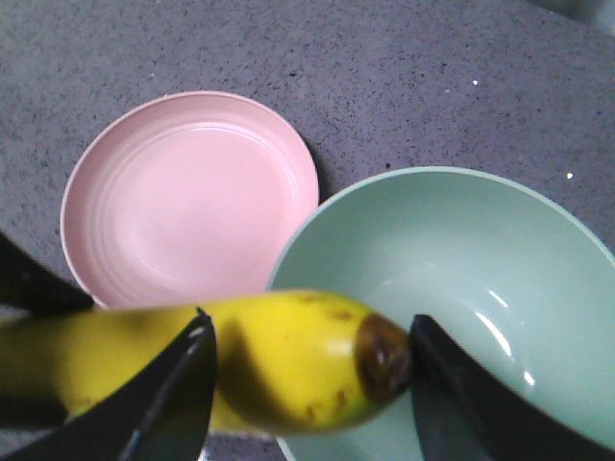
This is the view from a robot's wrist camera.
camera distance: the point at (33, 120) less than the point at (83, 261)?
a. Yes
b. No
b
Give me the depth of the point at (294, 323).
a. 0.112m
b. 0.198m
a
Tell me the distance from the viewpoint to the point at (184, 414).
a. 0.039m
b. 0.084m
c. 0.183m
b
